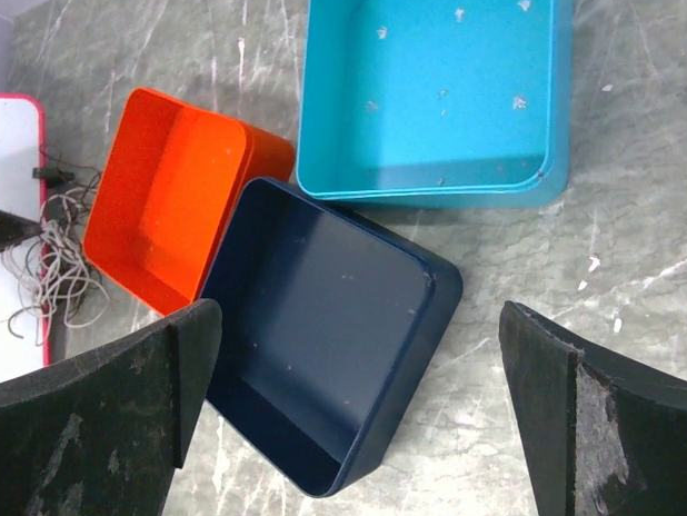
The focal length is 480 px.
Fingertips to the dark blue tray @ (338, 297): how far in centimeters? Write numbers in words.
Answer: twenty-five centimetres
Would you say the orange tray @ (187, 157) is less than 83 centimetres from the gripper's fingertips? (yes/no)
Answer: yes
